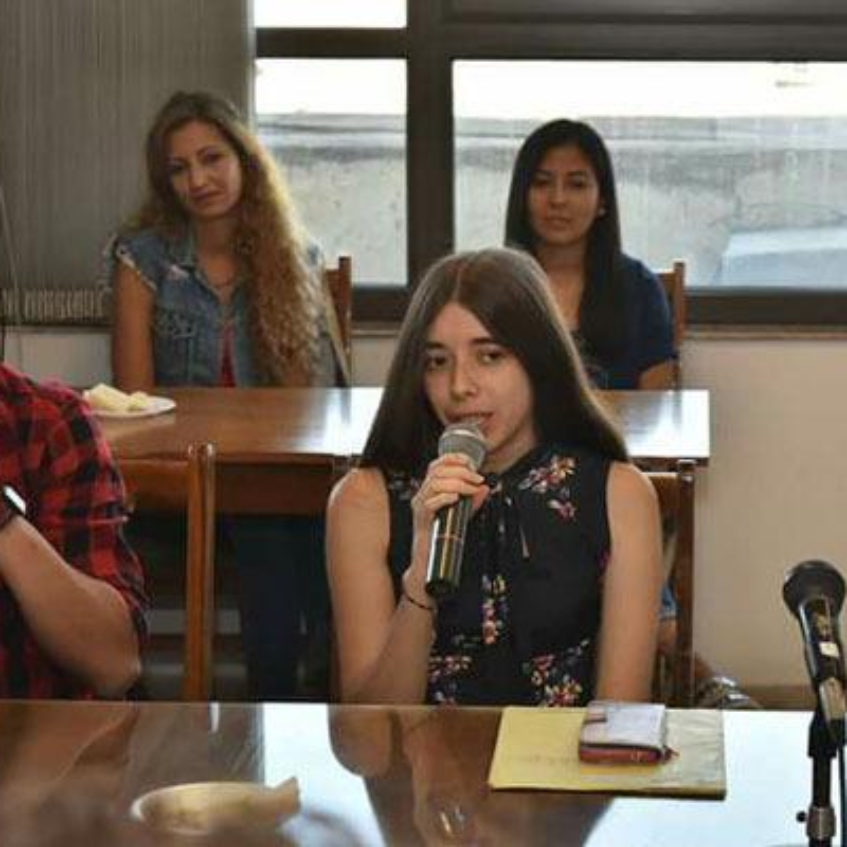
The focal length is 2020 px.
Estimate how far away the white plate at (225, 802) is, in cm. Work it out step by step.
Endpoints: (130, 812), (300, 803)
Real size ≈ 14.7 cm
Size in the image = √((300 − 130)² + (812 − 803)²) = 170 px
Distance from the camera = focal length × real size ÷ size in the image = 2020 × 14.7 ÷ 170 = 174.7 cm
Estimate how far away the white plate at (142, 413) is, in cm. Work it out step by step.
Endpoints: (98, 417), (175, 401)
Real size ≈ 13.6 cm
Size in the image = √((175 − 98)² + (417 − 401)²) = 79 px
Distance from the camera = focal length × real size ÷ size in the image = 2020 × 13.6 ÷ 79 = 347.7 cm
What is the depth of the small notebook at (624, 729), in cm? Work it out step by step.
Endpoints: (579, 734), (667, 734)
Real size ≈ 8.1 cm
Size in the image = 667 − 579 = 88 px
Distance from the camera = focal length × real size ÷ size in the image = 2020 × 8.1 ÷ 88 = 185.9 cm
